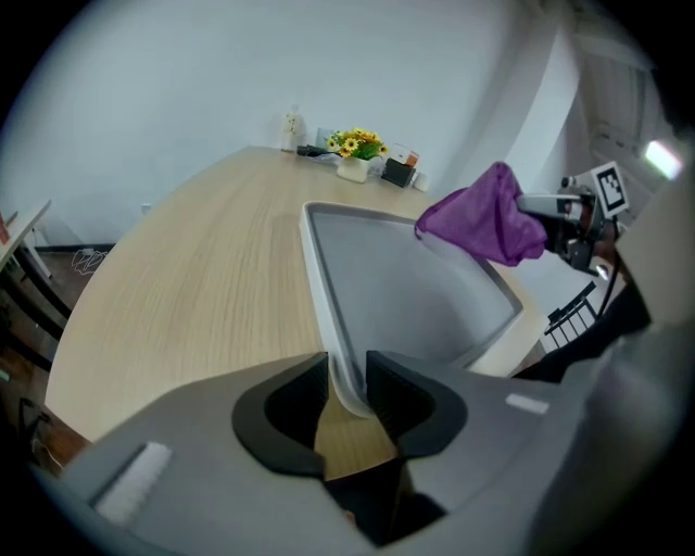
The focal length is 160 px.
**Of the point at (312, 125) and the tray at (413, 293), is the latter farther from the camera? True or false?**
false

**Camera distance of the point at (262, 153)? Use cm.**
50.8 cm or so.

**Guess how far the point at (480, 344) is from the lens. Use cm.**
Depth: 14.7 cm.

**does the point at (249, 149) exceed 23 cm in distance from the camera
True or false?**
true

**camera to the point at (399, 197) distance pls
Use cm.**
It's 53.2 cm away.

